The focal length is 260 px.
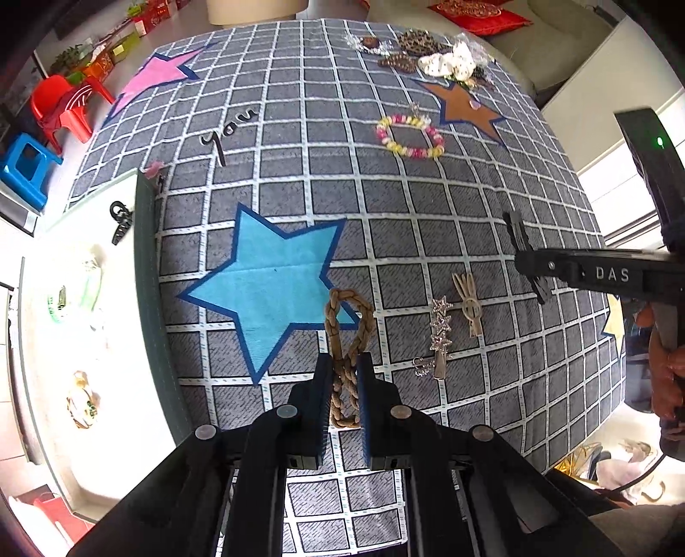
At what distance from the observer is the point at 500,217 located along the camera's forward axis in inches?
8.87

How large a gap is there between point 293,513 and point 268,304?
163 millimetres

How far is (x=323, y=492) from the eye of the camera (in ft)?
0.503

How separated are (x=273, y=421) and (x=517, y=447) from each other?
9.34 inches

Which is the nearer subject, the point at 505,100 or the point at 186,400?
the point at 186,400

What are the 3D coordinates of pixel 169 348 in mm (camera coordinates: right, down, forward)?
(-128, 40, 157)

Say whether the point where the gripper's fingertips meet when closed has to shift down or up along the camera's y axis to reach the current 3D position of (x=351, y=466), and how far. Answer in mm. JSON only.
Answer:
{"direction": "down", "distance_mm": 90}

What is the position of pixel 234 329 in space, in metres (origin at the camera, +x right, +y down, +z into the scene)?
(-0.078, 0.025, 0.172)

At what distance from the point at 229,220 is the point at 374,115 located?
183 mm

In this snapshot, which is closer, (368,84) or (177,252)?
(177,252)

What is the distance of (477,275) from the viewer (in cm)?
20.7

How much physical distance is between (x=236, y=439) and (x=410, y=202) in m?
0.211

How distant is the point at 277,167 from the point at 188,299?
5.14 inches

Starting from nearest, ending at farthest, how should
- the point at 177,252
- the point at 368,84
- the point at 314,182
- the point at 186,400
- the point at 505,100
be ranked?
1. the point at 186,400
2. the point at 177,252
3. the point at 314,182
4. the point at 368,84
5. the point at 505,100

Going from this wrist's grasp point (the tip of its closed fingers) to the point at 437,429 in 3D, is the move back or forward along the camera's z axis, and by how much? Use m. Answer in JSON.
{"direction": "back", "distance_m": 0.066}

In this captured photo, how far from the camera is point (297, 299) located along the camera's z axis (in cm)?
18.2

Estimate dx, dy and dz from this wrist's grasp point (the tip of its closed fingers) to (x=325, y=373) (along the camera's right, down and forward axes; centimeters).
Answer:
(-0.8, -0.3, -3.1)

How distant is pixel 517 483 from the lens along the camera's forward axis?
0.136 ft

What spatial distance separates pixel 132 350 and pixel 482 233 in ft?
1.029

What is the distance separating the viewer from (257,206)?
0.194 metres

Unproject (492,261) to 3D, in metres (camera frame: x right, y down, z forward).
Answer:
(0.133, -0.029, 0.212)

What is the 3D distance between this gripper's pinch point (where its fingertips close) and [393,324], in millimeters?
67

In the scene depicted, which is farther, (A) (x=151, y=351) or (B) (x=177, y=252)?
(B) (x=177, y=252)

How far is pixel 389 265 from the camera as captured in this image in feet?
0.645

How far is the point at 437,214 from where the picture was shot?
0.214 meters

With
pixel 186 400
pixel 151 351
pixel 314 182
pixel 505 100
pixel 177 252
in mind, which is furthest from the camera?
pixel 505 100

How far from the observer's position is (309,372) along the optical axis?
6.82 inches
